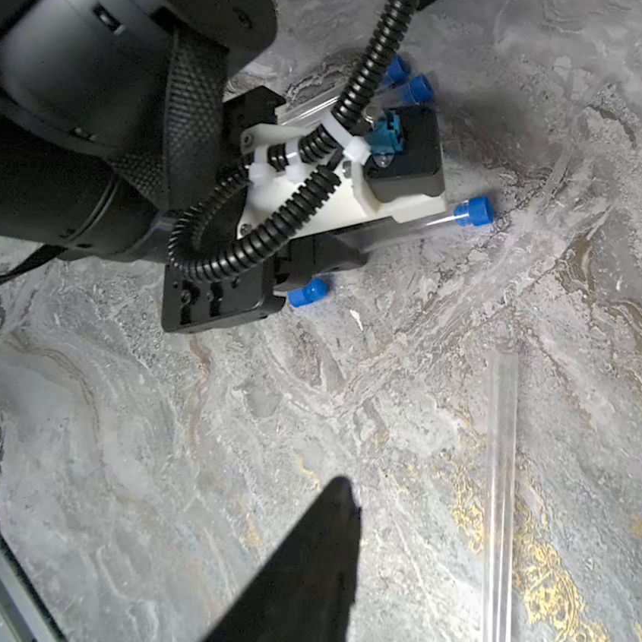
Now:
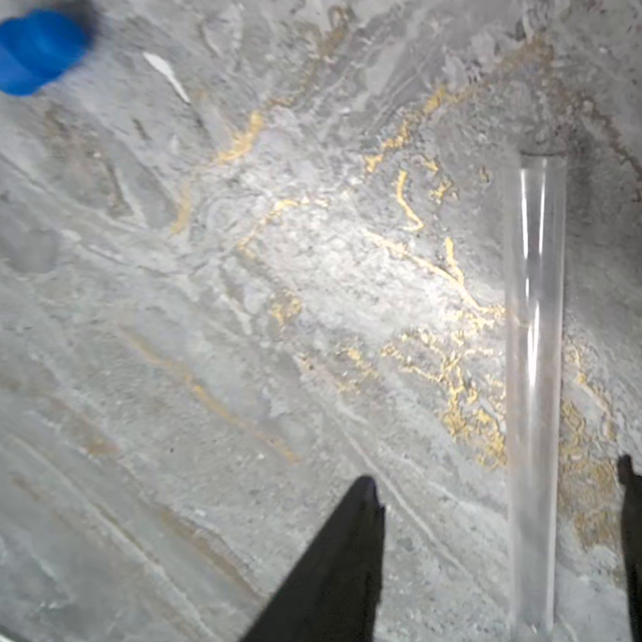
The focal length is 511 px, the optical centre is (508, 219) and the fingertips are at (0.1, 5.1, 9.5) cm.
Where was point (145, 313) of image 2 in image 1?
[309, 441]
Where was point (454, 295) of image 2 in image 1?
[466, 428]
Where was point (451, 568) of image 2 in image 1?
out of view
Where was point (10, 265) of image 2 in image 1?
[252, 413]
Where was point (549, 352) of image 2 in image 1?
[511, 463]
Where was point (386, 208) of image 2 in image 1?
[438, 380]
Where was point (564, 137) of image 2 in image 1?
[520, 345]
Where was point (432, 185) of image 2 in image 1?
[461, 369]
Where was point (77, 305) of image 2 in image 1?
[276, 436]
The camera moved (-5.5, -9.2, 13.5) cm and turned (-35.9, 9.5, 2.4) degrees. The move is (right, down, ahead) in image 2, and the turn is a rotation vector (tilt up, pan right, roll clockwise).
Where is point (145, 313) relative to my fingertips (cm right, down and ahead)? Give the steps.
In image 1: (309, 441)
Lens distortion: small, but non-square pixels can throw off triangulation
Estimated depth ≈ 15.6 cm
Right of the camera ≈ -11.1 cm
Down from the camera ≈ 2.7 cm
Offset = (right, down, depth) - fingertips = (-11.1, 2.7, 15.6) - (0.1, 5.1, 9.5) = (-11.2, -2.4, 6.1) cm
Between the fingers? no
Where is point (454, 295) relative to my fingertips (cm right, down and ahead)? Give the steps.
In image 1: (466, 428)
Lens distortion: small, but non-square pixels can throw off triangulation
Estimated depth ≈ 14.0 cm
Right of the camera ≈ -1.5 cm
Down from the camera ≈ 1.9 cm
Offset = (right, down, depth) - fingertips = (-1.5, 1.9, 14.0) - (0.1, 5.1, 9.5) = (-1.6, -3.2, 4.5) cm
Between the fingers? no
